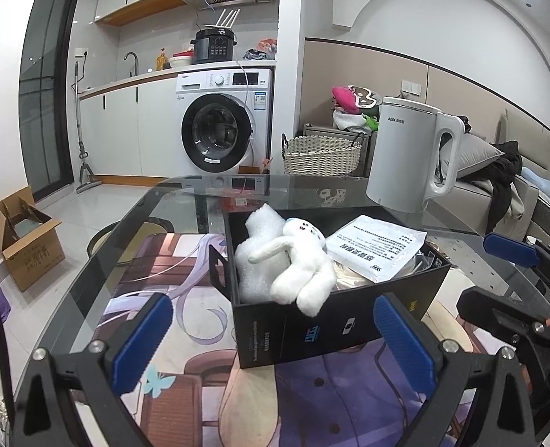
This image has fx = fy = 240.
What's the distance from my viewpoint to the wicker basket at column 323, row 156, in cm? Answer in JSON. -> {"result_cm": 111.2}
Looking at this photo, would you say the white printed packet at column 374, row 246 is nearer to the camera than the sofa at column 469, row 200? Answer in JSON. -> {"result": true}
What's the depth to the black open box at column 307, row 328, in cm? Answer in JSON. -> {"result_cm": 14.6}
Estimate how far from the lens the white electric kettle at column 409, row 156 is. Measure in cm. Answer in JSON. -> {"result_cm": 40.0}
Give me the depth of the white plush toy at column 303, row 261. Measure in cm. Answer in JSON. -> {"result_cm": 14.3}
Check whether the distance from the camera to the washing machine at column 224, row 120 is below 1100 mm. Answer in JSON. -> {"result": false}
